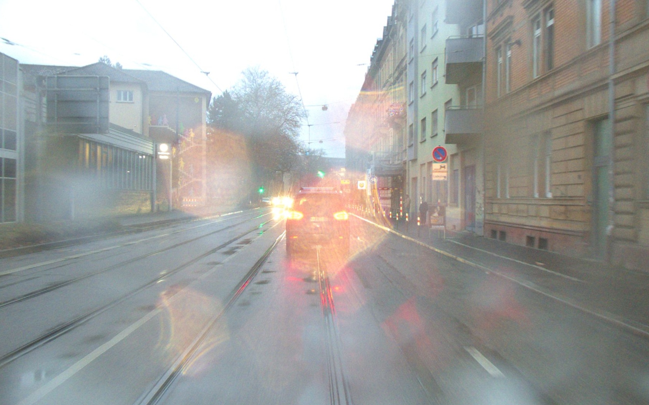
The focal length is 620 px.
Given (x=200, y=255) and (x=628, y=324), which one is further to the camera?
(x=200, y=255)

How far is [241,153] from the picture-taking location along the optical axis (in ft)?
235

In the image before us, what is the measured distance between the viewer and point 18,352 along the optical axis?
6.12 m

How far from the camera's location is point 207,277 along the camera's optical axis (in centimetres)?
1181

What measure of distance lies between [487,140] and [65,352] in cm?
2009

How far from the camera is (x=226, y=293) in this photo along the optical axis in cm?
1023

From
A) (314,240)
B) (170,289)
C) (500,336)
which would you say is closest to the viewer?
(500,336)

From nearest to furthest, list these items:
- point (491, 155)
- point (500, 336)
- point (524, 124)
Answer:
point (500, 336) → point (524, 124) → point (491, 155)

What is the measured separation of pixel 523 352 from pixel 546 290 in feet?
15.1

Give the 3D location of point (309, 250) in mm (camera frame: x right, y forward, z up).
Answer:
(-404, 16615, -1230)

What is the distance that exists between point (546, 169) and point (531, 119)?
175cm

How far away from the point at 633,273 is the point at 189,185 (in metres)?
72.3

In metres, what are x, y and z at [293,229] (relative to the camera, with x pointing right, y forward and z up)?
(-0.83, 16.66, -0.71)

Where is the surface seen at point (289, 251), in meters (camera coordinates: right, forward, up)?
(-0.94, 16.66, -1.26)

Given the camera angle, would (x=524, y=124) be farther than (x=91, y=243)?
No

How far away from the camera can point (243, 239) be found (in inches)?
655

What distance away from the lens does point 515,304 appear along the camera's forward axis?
919cm

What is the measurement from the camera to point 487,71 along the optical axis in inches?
923

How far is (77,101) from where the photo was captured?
29.3 m

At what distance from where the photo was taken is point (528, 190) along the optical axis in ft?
64.7

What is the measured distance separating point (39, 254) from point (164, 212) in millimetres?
37784

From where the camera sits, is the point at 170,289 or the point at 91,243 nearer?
the point at 170,289

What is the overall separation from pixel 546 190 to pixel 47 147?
2236cm
